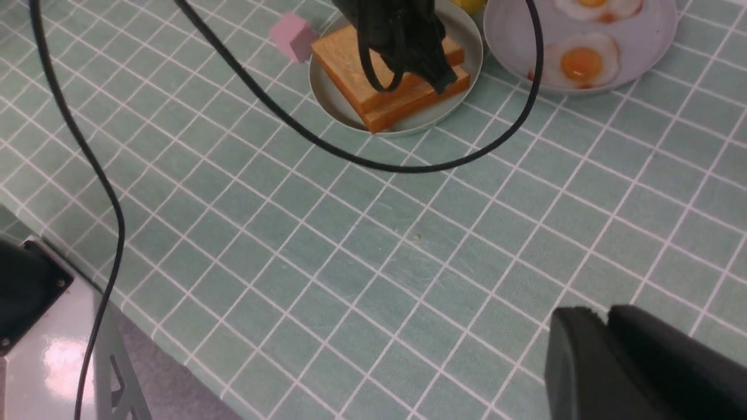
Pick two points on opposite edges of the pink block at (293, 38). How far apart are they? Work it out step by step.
True span ≈ 4.6 cm
Edges: (281, 52), (308, 23)
Apparent span = √((308 − 281)² + (52 − 23)²) = 40 px
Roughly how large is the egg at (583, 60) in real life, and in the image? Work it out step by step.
True span ≈ 7.2 cm
Edges: (544, 63), (619, 58)
Apparent span = √((619 − 544)² + (63 − 58)²) = 75 px
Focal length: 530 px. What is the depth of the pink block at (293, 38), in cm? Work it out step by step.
Distance from the camera = focal length × true span / apparent span = 530 × 4.6 / 40 = 61.0 cm
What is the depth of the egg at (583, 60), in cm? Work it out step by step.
Distance from the camera = focal length × true span / apparent span = 530 × 7.2 / 75 = 50.9 cm
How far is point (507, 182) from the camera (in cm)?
50.6
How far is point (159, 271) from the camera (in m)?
0.535
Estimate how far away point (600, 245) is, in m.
0.464
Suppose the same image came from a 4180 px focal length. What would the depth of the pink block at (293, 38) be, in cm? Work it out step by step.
Distance from the camera = focal length × true span / apparent span = 4180 × 4.6 / 40 = 480.7 cm
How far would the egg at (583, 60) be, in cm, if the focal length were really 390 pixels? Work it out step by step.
Distance from the camera = focal length × true span / apparent span = 390 × 7.2 / 75 = 37.4 cm
